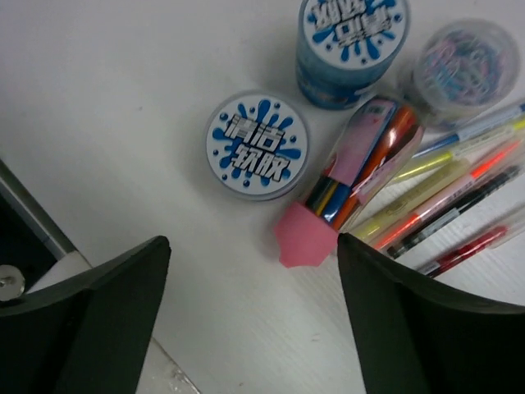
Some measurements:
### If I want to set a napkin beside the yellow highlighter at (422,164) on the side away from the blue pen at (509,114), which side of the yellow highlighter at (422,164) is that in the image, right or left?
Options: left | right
left

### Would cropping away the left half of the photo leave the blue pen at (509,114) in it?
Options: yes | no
yes

